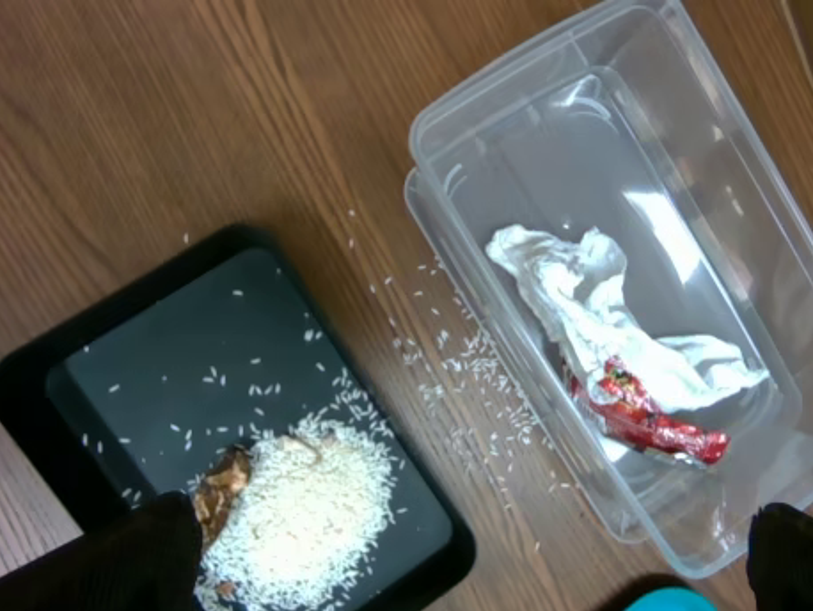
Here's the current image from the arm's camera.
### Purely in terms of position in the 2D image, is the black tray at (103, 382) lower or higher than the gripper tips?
Higher

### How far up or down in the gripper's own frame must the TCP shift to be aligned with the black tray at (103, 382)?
Down 0.125 m

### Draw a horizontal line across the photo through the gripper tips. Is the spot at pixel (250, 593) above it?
No

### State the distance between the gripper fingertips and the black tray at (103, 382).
About 0.365 m

